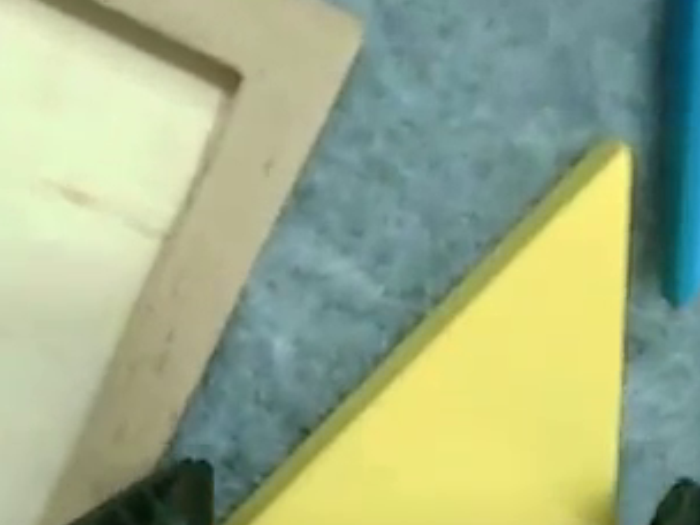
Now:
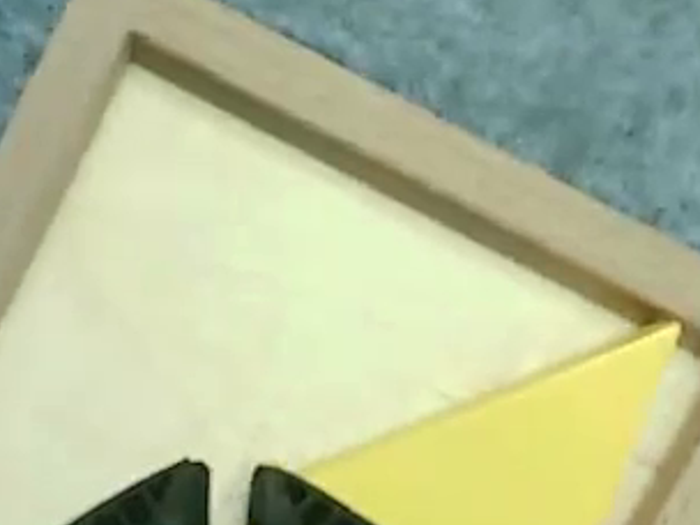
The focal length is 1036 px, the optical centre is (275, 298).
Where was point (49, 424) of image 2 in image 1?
out of view
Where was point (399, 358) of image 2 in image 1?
out of view
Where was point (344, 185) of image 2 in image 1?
out of view
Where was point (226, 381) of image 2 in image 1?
out of view
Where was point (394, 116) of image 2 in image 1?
out of view
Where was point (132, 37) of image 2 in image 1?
out of view
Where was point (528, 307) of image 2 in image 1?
out of view
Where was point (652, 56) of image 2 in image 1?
out of view
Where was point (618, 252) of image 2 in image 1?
out of view
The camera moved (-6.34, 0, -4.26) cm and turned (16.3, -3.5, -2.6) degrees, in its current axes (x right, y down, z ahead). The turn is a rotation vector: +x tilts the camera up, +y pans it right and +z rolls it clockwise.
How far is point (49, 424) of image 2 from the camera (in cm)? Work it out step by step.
Match in image 1: out of view, so can't triangulate
Estimated depth ≈ 16.0 cm
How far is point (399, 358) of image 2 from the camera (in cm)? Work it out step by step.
Match in image 1: out of view, so can't triangulate
Estimated depth ≈ 15.7 cm
